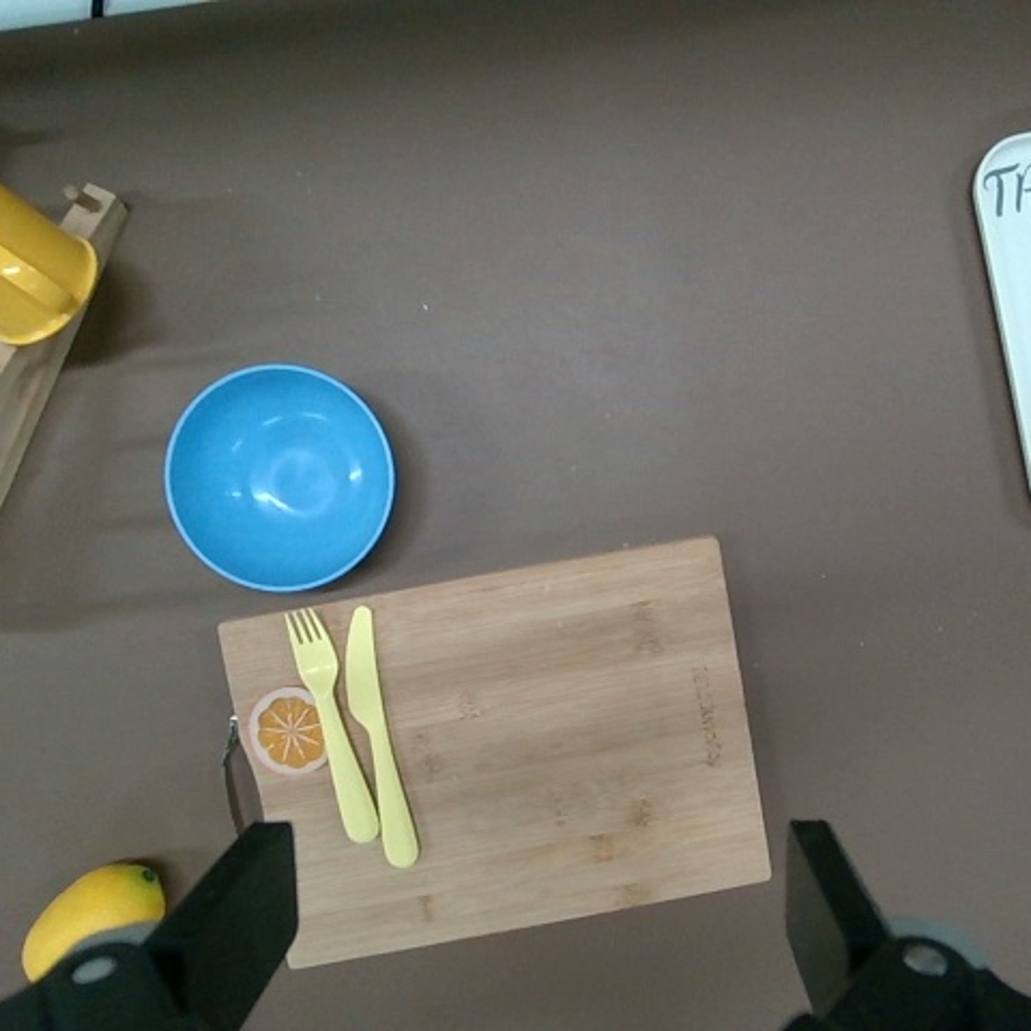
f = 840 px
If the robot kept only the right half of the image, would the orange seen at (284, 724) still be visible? No.
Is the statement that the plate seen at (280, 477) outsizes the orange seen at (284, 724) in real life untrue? No.
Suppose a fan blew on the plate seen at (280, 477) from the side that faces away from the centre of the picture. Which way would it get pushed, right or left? Right.
